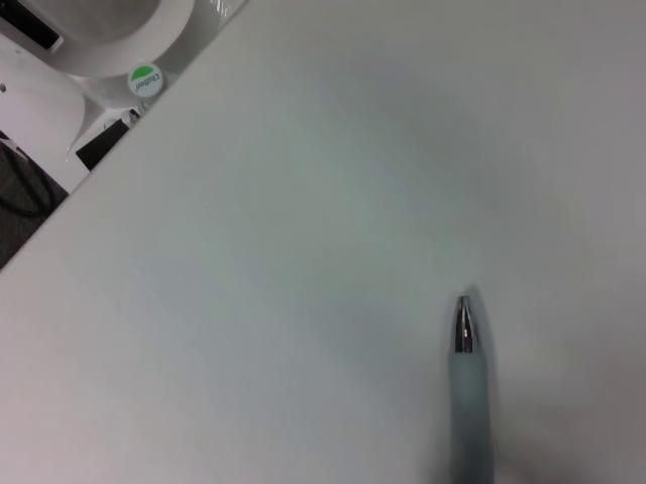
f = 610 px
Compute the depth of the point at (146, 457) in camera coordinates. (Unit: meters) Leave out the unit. 0.185
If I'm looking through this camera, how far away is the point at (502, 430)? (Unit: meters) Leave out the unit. 0.182
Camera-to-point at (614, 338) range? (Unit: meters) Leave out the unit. 0.183
